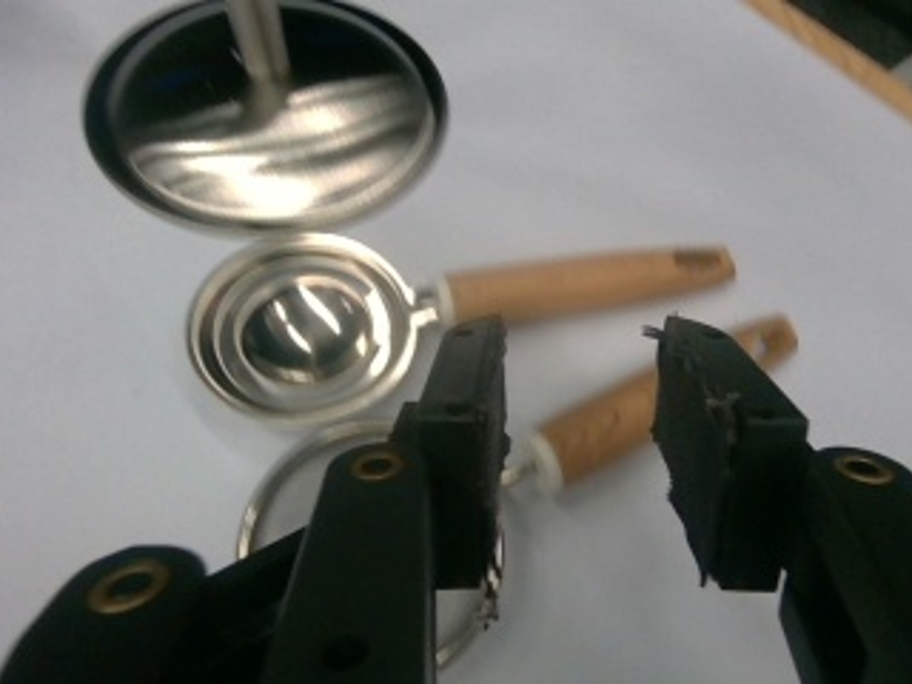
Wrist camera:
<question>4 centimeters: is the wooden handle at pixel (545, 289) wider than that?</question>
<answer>No.</answer>
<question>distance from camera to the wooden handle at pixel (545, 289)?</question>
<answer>225 millimeters.</answer>
